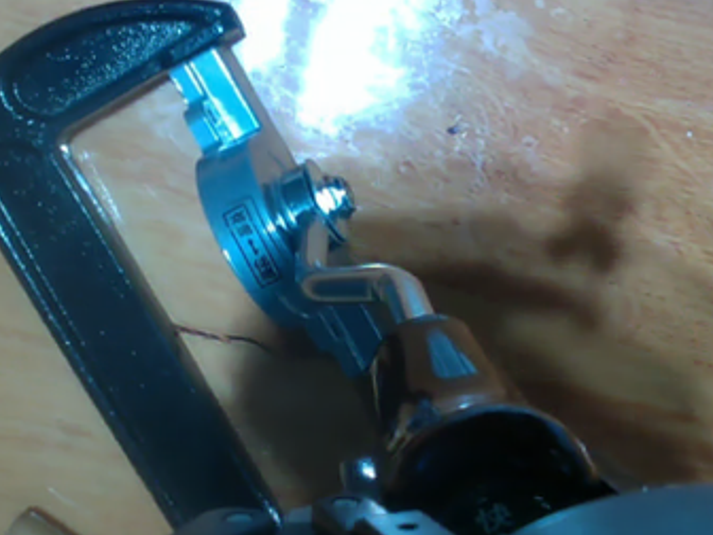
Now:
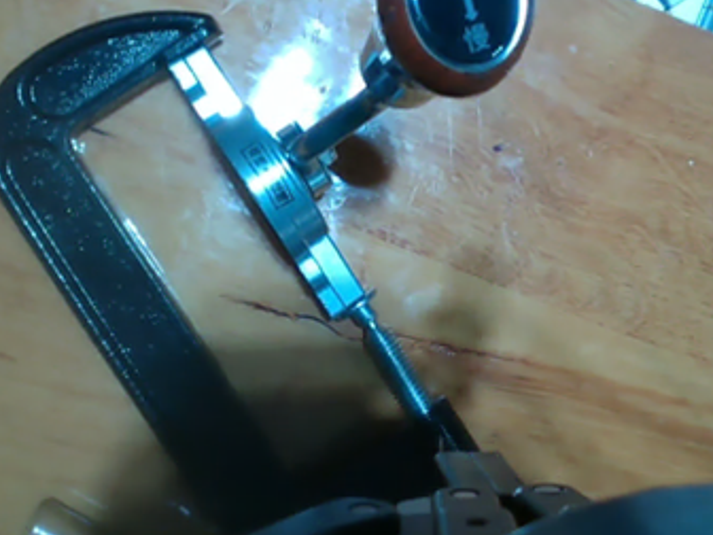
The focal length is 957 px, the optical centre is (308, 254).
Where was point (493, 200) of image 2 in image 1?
[450, 192]
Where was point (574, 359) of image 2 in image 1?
[554, 373]
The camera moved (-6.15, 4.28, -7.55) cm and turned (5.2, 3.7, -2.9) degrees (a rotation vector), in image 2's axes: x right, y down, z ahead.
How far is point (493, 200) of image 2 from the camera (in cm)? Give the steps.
Same point in image 1: (450, 192)
Lens distortion: small
Corrected for the turn = (450, 192) rotated by (-5.2, -3.7, 2.9) degrees = (388, 285)
Shift in x = 388 - 493 = -105 px
Pixels from centre = 388 - 308 = 80 px
Depth = (focal length · move right - pixels from centre · move ahead) / shift = (957 · (-6.15) - 80 · (-7.55)) / (-105) = (-5885.55 - (-604)) / (-105) = -5281.55 / (-105) = 50.3 cm
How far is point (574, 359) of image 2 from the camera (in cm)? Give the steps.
Same point in image 1: (554, 373)
Lens distortion: small
Corrected for the turn = (554, 373) rotated by (-5.2, -3.7, 2.9) degrees = (484, 471)
Shift in y = 471 - 359 = 112 px
Pixels from centre = 471 - 254 = 217 px
Depth = (focal length · move down - pixels from centre · move ahead) / shift = (957 · 4.28 - 217 · (-7.55)) / 112 = (4095.96 - (-1638.35)) / 112 = 5734.31 / 112 = 51.2 cm
